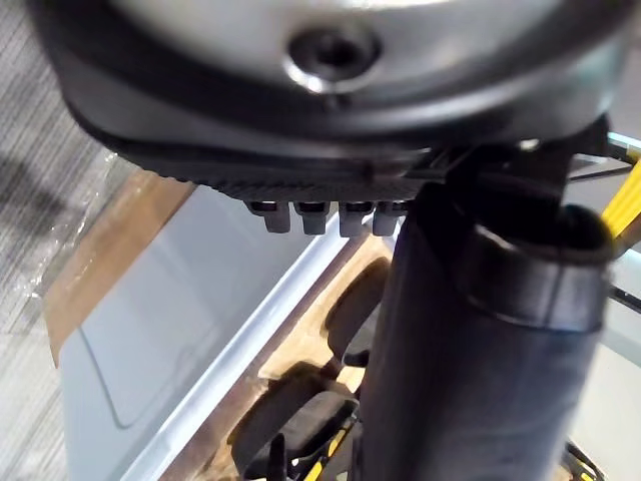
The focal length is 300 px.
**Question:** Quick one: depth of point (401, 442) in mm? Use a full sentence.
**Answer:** From where the picture was taken, point (401, 442) is about 59 mm away.

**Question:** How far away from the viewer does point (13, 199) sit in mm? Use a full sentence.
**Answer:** Point (13, 199) is at a depth of 579 mm.

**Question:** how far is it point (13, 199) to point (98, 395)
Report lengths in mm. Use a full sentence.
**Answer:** Point (13, 199) and point (98, 395) sit about 440 mm from each other.

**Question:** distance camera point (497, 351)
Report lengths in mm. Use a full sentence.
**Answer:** The estimated depth of point (497, 351) from the camera is 45 mm.

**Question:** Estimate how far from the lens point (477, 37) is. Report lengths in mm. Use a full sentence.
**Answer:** In this image, the depth of point (477, 37) is roughly 39 mm.

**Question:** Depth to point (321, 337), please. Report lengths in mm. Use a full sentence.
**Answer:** The distance from the camera to point (321, 337) is 391 mm.

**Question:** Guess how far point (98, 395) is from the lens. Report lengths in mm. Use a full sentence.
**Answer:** Point (98, 395) lies at roughly 459 mm from the camera.

